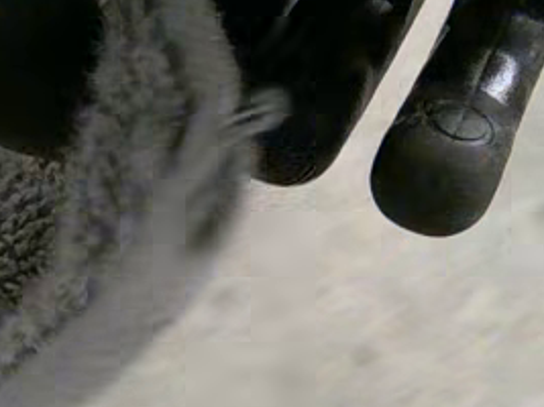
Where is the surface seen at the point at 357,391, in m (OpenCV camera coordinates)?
(0.056, 0.126, 0.541)

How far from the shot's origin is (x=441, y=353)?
0.56 meters

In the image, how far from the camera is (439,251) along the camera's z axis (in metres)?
0.58

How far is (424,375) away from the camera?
555 mm

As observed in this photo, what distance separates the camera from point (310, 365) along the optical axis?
53.7cm

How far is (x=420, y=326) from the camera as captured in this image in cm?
56.2

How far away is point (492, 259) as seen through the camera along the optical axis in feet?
1.92

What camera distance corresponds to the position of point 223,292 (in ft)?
1.76

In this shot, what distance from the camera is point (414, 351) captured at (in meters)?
0.56

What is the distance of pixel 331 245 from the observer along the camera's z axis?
558mm
